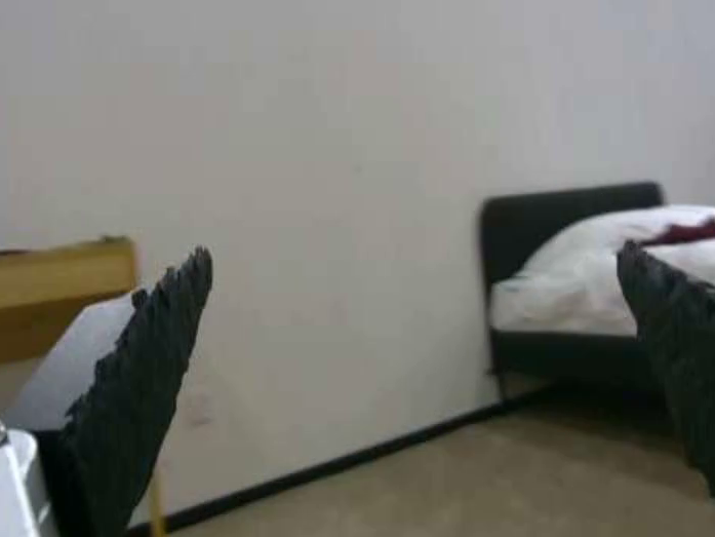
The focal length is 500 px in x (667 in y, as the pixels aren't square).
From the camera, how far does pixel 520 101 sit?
8.514 ft

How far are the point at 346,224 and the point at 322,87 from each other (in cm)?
45.0

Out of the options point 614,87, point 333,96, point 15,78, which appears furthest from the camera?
point 614,87

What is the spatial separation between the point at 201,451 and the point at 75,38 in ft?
3.935

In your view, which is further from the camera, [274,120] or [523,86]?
[523,86]

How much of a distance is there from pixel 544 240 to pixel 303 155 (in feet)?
4.209

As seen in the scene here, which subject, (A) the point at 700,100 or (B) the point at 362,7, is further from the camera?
(A) the point at 700,100

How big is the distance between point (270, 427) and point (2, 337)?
36.56 inches

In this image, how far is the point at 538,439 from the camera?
2056mm

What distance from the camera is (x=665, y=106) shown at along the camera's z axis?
120.08 inches

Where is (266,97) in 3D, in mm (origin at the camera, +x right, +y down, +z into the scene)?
(-367, -526, 2061)

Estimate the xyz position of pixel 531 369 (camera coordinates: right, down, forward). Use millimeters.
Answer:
(795, 341, 2242)

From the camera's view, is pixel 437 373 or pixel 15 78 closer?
pixel 15 78

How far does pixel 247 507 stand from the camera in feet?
6.406

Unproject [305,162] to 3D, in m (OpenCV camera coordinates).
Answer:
(-0.214, -0.336, 2.124)

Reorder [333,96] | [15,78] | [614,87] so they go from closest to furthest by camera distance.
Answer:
[15,78] → [333,96] → [614,87]

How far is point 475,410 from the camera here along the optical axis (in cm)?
237.7

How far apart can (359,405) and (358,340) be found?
0.683 ft

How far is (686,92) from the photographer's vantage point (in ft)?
10.281

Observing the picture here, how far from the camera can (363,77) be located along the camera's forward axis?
223.8cm

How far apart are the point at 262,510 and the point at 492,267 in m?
1.354

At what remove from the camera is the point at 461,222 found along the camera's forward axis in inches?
95.16

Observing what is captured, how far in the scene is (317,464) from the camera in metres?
2.081
